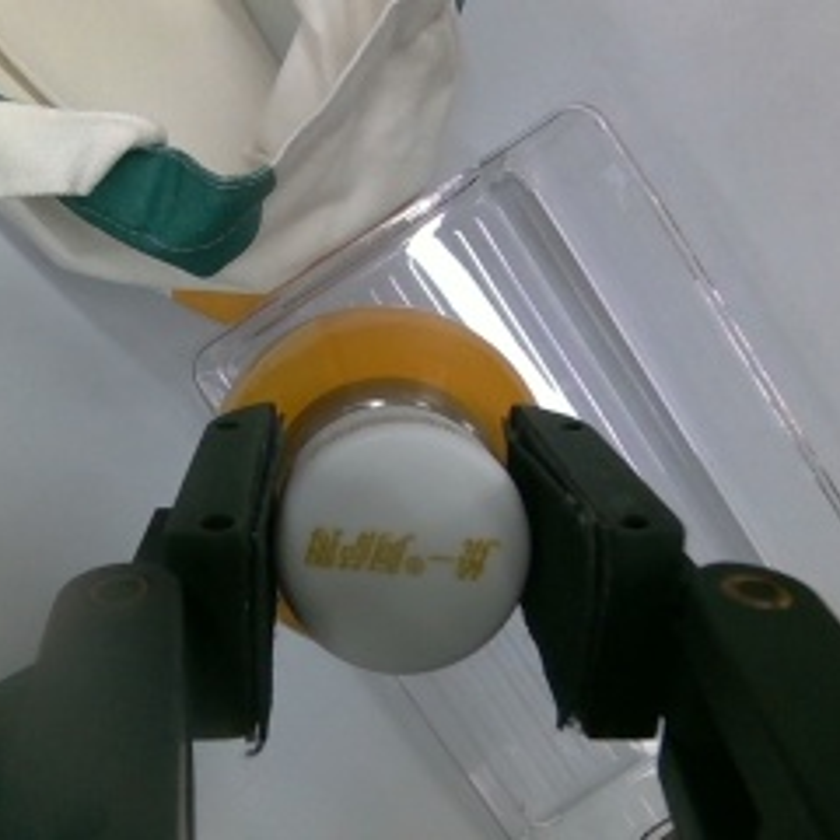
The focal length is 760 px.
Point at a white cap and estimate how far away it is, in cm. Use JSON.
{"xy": [404, 530], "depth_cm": 8.6}
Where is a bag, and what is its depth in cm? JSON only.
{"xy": [222, 131], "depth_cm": 31.3}
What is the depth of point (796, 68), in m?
0.315
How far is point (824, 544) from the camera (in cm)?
33.2
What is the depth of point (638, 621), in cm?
7.6
